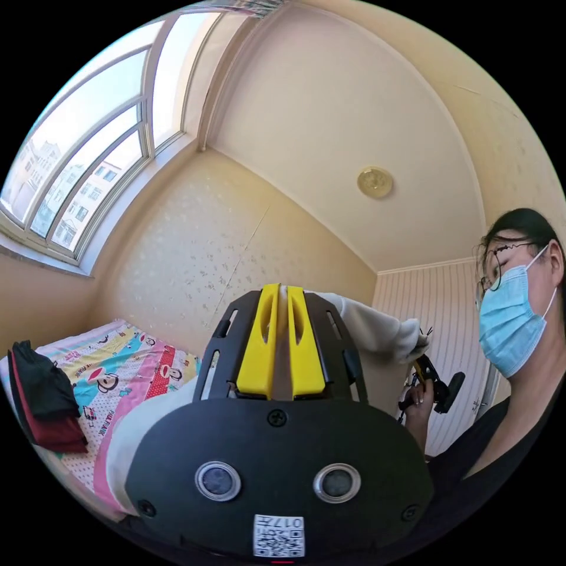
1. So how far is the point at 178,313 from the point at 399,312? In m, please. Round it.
3.28m
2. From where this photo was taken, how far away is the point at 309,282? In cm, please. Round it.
232cm
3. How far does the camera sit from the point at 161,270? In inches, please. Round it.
57in
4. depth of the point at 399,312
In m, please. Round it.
2.52m
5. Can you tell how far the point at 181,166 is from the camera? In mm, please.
1480mm
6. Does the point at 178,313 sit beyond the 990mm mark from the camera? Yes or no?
yes
